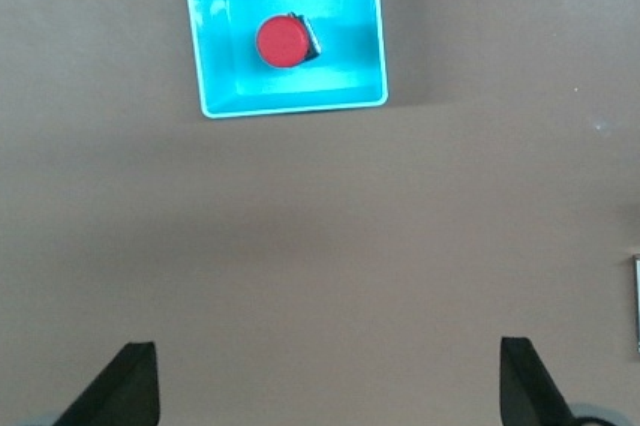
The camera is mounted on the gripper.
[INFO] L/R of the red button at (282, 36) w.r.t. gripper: left
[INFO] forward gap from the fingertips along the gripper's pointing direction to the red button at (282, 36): 25.5 centimetres
